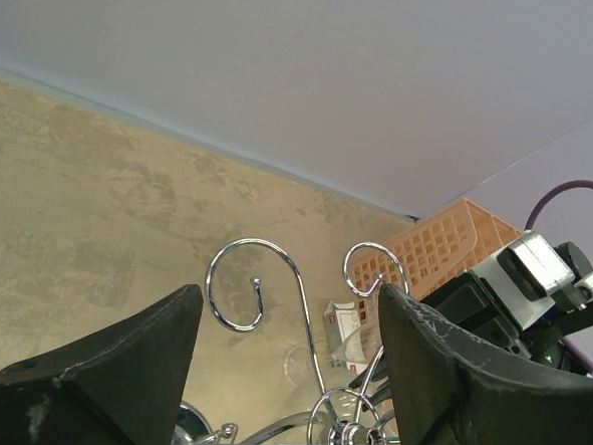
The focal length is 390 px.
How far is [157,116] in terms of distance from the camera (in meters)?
0.66

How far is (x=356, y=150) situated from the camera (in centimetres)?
80.0

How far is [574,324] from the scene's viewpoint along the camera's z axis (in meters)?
0.33

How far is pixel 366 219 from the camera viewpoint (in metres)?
0.91

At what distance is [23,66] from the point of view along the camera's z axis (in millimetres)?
553

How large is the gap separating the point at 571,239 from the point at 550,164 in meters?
0.18

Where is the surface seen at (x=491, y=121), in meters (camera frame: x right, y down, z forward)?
(0.391, -0.203, 0.765)

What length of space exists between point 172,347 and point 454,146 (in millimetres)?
827

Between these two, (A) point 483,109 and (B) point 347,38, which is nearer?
(B) point 347,38

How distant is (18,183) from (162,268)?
197 millimetres

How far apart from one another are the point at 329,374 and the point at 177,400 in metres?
0.55

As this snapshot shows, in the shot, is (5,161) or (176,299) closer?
(176,299)

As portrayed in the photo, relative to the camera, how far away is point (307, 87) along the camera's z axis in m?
0.65

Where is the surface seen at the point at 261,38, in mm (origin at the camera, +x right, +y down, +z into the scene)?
(-50, -262, 560)

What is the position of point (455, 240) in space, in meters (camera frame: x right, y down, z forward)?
(0.246, 0.028, 0.593)

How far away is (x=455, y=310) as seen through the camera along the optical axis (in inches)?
11.69

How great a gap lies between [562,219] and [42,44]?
0.97 meters

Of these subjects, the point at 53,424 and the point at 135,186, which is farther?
the point at 135,186

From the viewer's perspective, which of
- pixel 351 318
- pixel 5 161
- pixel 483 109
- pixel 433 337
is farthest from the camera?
pixel 483 109

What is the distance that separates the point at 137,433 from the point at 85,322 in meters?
0.42

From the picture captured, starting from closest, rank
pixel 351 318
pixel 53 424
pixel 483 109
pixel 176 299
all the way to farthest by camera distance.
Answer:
pixel 53 424, pixel 176 299, pixel 351 318, pixel 483 109

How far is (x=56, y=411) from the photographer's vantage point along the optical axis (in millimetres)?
63

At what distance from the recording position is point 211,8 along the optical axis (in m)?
0.52
